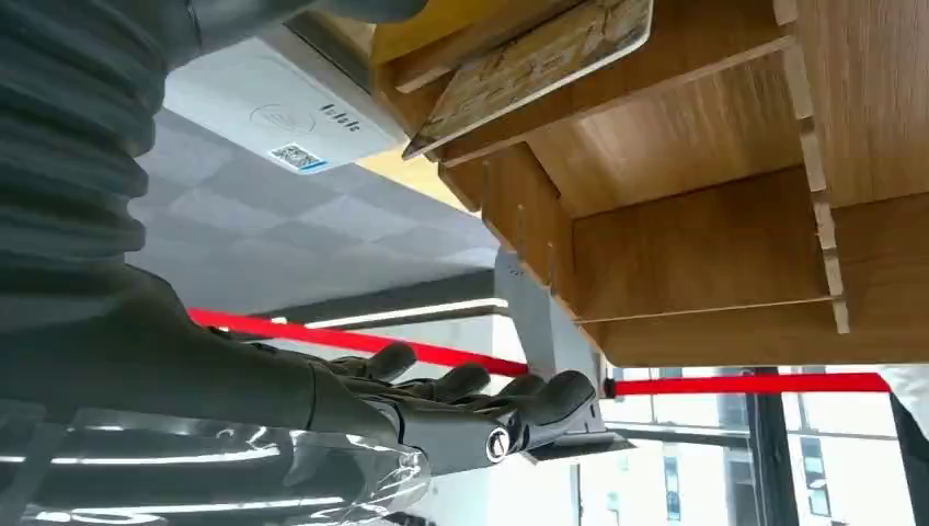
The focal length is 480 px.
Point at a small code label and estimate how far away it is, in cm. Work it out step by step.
Position in the image: (288, 153)
Edge pixels: (278, 148), (317, 167)
Size in the image = sqrt((317 - 278)^2 + (167 - 148)^2) = 43 px
True size ≈ 2.4 cm
Depth = focal length * true size / size in the image = 480 * 2.4 / 43 = 26.8 cm
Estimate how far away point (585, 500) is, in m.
3.628
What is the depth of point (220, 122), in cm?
23.0
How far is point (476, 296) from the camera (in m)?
3.418
